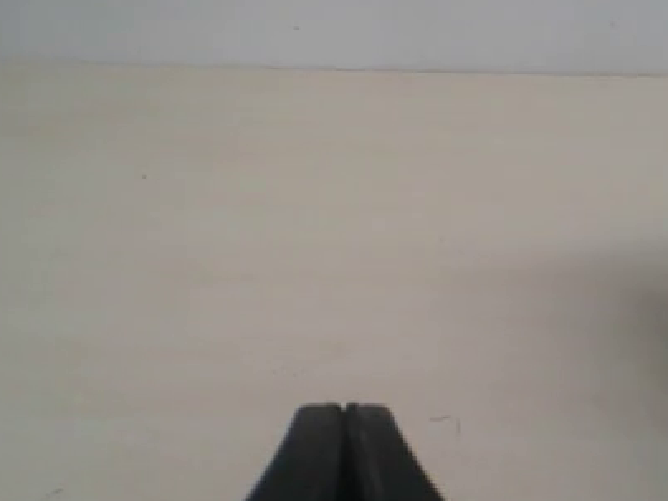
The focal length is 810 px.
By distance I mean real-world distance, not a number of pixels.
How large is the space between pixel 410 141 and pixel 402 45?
0.12m

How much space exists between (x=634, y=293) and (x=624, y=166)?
0.470 ft

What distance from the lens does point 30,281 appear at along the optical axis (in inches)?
17.10

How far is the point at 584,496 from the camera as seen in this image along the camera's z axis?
0.33 m

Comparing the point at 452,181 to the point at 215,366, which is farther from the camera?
the point at 452,181

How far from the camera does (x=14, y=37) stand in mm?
654

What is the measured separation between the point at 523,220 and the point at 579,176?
73 millimetres

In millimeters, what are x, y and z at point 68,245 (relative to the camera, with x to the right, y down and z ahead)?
(-149, -3, 462)

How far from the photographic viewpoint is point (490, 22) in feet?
2.12

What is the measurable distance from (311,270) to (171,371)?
0.336 feet

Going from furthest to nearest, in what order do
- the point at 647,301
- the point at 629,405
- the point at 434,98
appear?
the point at 434,98, the point at 647,301, the point at 629,405

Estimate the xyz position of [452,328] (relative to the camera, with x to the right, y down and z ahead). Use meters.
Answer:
(0.060, 0.039, 0.410)

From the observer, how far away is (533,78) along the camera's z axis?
26.22 inches

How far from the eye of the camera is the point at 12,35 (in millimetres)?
653

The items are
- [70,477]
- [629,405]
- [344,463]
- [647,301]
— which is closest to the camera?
[344,463]

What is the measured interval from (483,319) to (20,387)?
0.734 ft

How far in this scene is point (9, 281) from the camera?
1.424 feet

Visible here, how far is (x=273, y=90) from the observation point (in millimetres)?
638

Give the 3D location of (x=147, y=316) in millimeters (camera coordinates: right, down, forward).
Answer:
(-94, 33, 412)

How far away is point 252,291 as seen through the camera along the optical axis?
43.0 centimetres

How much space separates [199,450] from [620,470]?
17.6cm

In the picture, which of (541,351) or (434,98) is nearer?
(541,351)

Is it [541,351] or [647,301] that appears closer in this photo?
[541,351]
